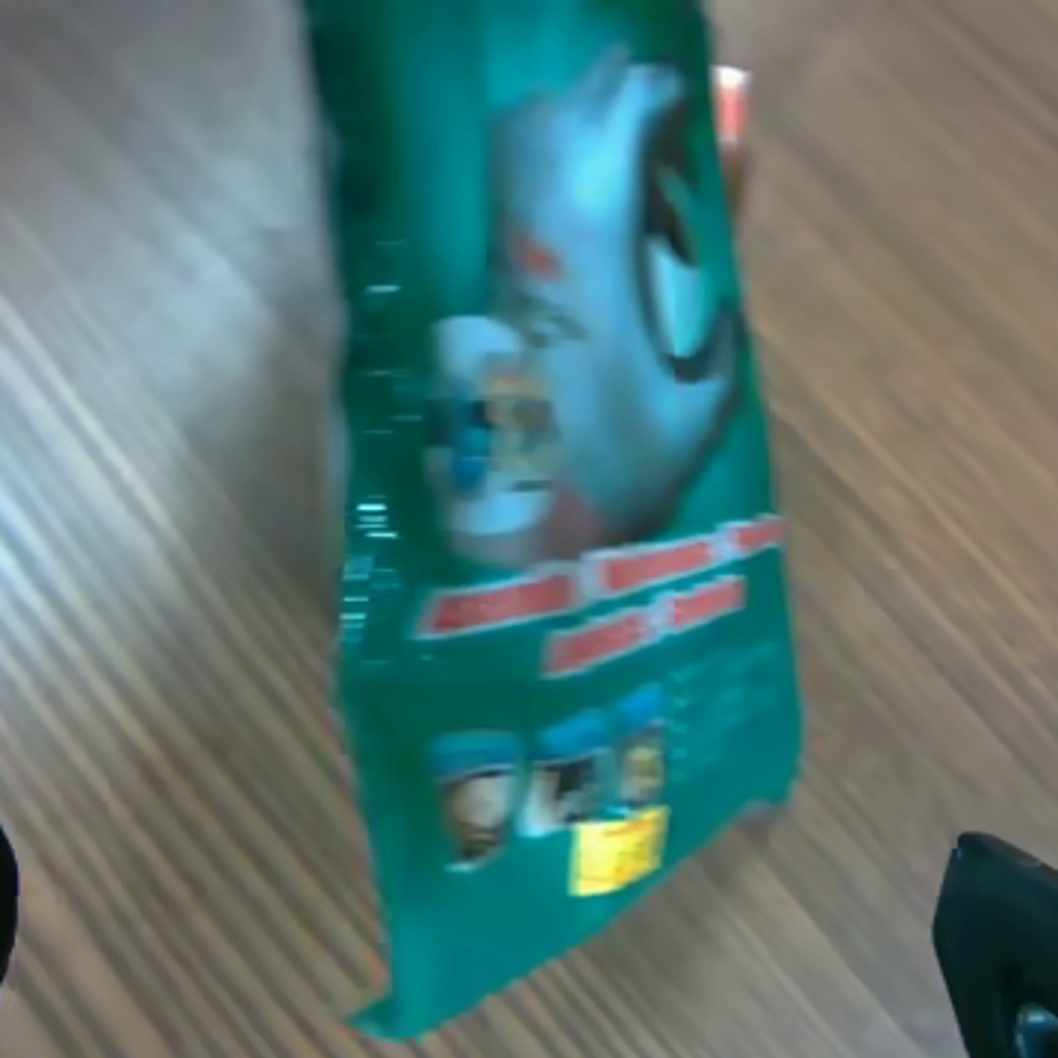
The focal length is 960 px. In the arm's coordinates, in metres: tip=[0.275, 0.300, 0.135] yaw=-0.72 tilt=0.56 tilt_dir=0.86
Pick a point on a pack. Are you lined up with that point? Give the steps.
Pack: at (567, 691)
Going straight down, the gripper lands at: (478, 807)
Gap right in the image ~ 0.014 m
Gap up in the image ~ 0.016 m
Image right, in the arm's axes = (cos(yaw), sin(yaw)) = (cos(-0.72), sin(-0.72)) = (0.752, -0.659)
Image up, in the arm's axes = (-sin(yaw), cos(yaw)) = (0.659, 0.752)
Move = gap right * image right + gap up * image up = 0.014 * (0.752, -0.659) + 0.016 * (0.659, 0.752) = (0.021, 0.003) m
Goal = tip + move = (0.275, 0.300) + (0.021, 0.003) = (0.296, 0.303) m
Distance to move = sqrt(0.021**2 + 0.003**2) = 0.021 m
Lined up (within 0.02 m)? 0.021 >= 0.02, so no
